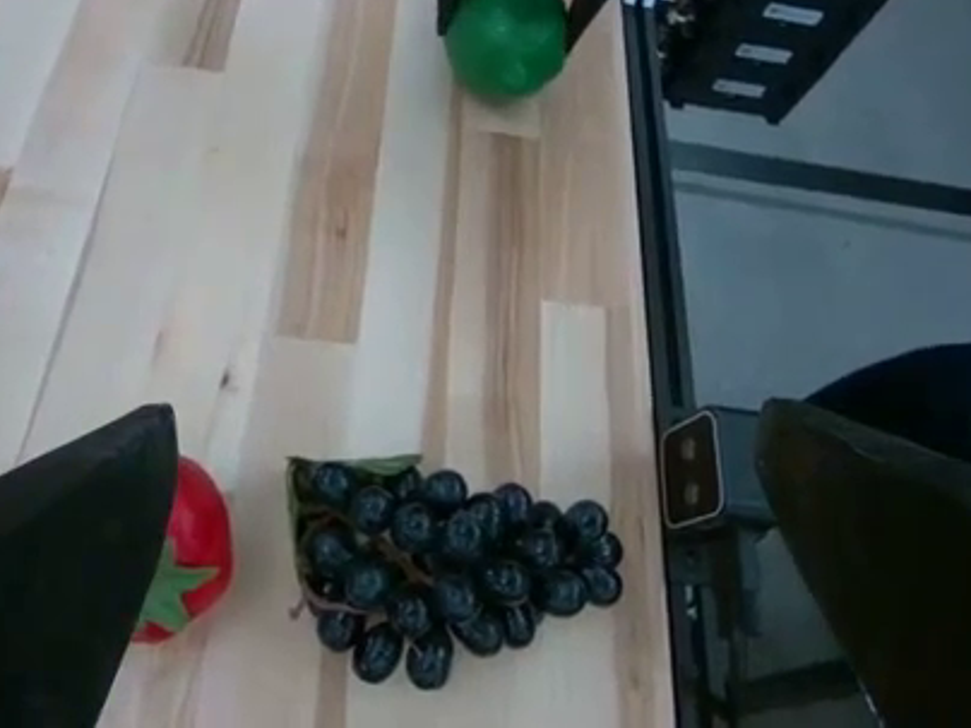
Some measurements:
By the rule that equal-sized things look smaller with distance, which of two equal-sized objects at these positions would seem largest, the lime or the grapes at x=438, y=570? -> the grapes
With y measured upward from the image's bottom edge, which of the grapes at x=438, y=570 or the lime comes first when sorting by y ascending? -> the grapes
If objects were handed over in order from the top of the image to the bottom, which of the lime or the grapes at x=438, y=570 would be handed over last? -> the grapes
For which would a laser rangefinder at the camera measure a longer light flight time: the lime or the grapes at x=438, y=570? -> the lime
